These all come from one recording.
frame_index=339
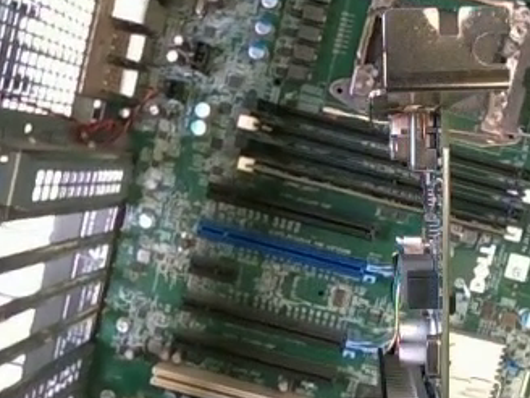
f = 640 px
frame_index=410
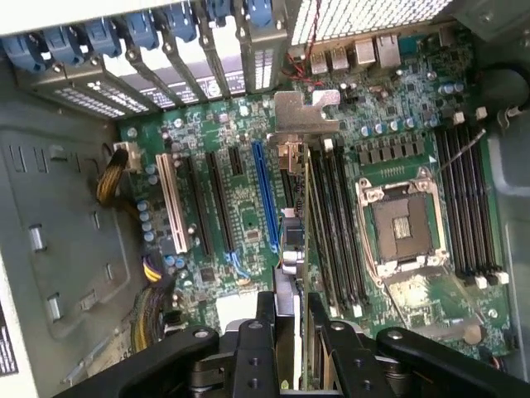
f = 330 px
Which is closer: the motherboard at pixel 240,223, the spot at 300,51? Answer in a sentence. Checking the motherboard at pixel 240,223 against the spot at 300,51, the one with less depth is the spot at 300,51.
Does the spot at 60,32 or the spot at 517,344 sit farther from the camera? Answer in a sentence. From the camera's viewpoint, the farther of the spot at 60,32 and the spot at 517,344 is the spot at 517,344.
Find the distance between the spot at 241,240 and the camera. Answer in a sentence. The camera sees the spot at 241,240 at a depth of 0.294 metres.
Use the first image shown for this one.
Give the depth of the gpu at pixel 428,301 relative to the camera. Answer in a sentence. Along the camera's viewing axis, the gpu at pixel 428,301 is 0.142 metres out.
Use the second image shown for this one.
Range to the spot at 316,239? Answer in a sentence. The estimated depth of the spot at 316,239 from the camera is 0.293 metres.
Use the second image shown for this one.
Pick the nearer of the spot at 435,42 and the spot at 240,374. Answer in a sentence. Of the spot at 435,42 and the spot at 240,374, nearest the camera position is the spot at 240,374.
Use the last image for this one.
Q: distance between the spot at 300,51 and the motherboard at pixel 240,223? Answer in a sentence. A string stretched from the spot at 300,51 to the motherboard at pixel 240,223 would measure 0.151 metres.
